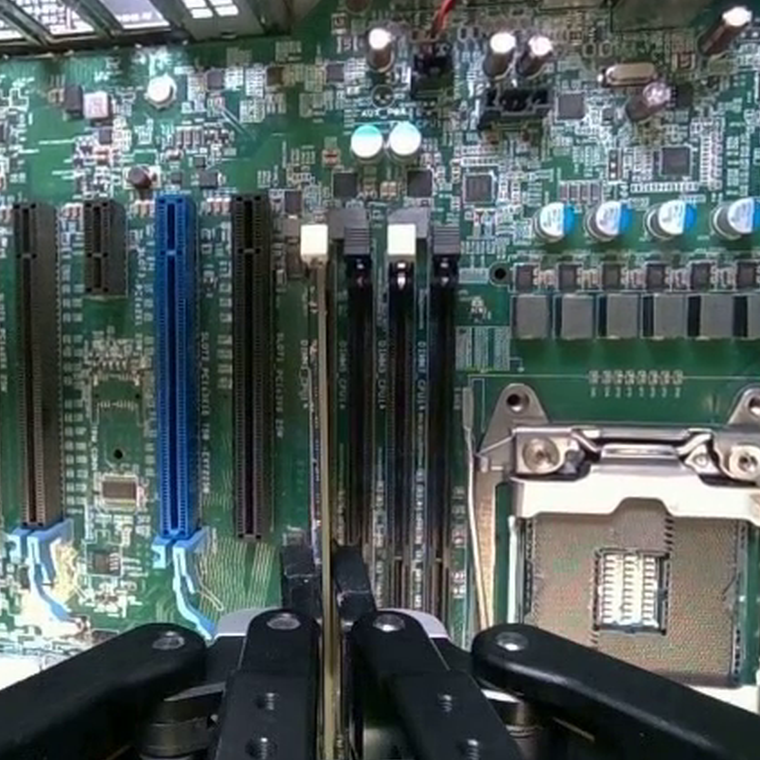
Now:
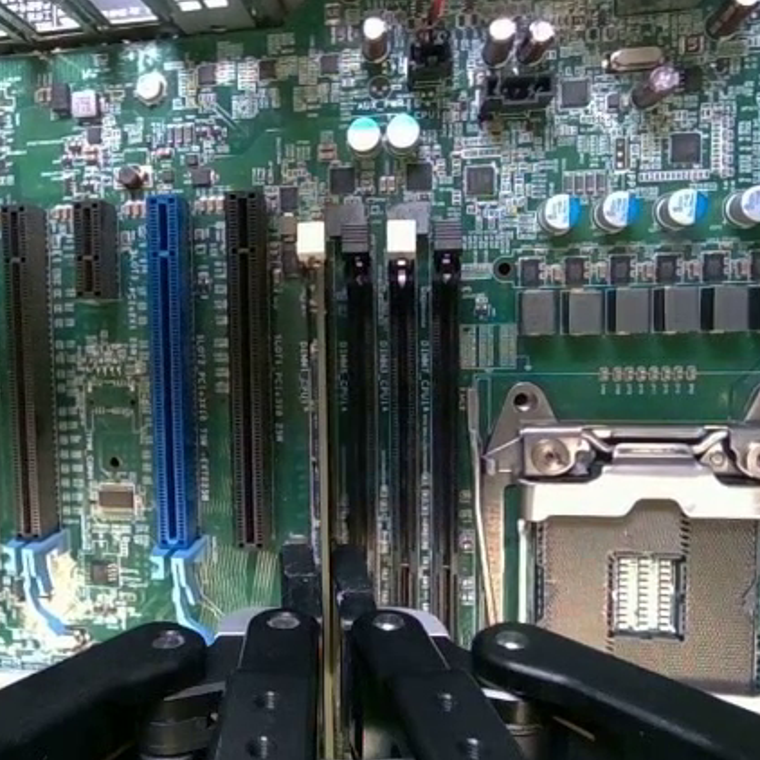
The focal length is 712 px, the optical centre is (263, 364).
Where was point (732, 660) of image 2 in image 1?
[711, 653]
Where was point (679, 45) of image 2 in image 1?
[672, 62]
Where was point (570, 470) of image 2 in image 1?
[559, 469]
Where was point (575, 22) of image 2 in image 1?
[572, 37]
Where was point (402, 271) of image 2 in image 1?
[402, 273]
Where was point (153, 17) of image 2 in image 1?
[165, 22]
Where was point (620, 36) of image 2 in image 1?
[615, 52]
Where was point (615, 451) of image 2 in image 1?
[603, 451]
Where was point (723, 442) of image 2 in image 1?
[706, 444]
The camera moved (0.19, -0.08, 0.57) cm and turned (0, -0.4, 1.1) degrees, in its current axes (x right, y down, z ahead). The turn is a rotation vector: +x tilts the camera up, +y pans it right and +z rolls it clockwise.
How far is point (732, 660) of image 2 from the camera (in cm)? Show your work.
Same point in image 1: (711, 653)
Lens distortion: small
Corrected for the turn = (711, 653) rotated by (0, 0.4, -1.1) degrees = (723, 646)
Parallax in y = 646 - 660 = -14 px
Pixels from centre = 646 - 364 = 282 px
Depth = (focal length * move down - pixels from centre * move ahead) / parallax = (712 * (-0.08) - 282 * 0.57) / (-14) = (-56.96 - 160.74) / (-14) = -217.7 / (-14) = 15.5 cm
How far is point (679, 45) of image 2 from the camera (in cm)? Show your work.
Same point in image 1: (672, 62)
Lens distortion: small
Corrected for the turn = (672, 62) rotated by (0, 0.4, -1.1) degrees = (673, 53)
Parallax in y = 53 - 45 = 8 px, too small to triangulate
Estimated depth ~ 16.2 cm
